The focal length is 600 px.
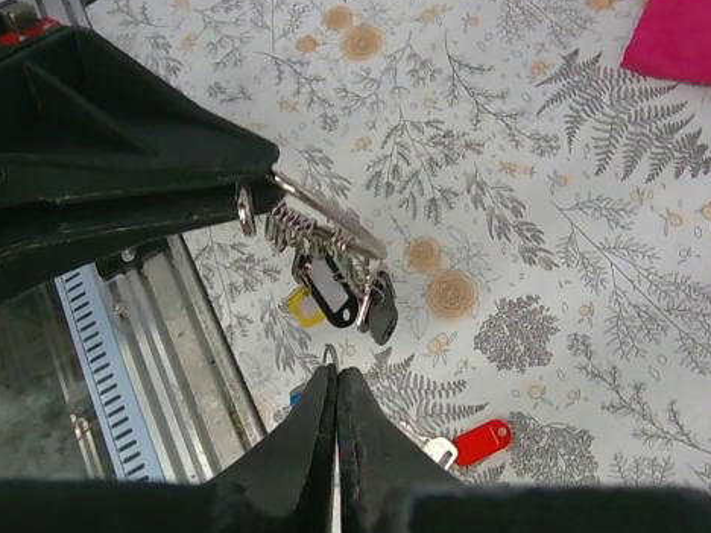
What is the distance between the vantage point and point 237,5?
62.3 centimetres

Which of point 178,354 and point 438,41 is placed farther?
point 438,41

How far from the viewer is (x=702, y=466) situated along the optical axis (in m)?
0.394

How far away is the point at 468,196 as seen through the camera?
49.6cm

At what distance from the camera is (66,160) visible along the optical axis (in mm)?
161

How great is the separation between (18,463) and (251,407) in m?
0.229

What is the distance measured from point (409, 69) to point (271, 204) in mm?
401

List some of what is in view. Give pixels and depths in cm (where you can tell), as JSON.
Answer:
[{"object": "red key", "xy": [477, 442], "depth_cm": 42.4}, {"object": "keyring", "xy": [315, 242]}]

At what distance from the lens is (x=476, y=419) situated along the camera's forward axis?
0.437m

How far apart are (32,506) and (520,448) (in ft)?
1.412

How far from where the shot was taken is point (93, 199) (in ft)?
0.556

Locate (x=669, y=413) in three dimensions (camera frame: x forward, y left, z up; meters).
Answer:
(0.409, -0.218, -0.102)

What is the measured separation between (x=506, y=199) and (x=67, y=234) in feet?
1.242

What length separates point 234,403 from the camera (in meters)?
0.484

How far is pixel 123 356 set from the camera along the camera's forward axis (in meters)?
0.520

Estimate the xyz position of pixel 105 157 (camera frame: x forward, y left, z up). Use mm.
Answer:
(172, 73, 32)

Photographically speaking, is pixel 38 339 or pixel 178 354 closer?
pixel 178 354

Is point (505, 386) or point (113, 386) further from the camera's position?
point (113, 386)
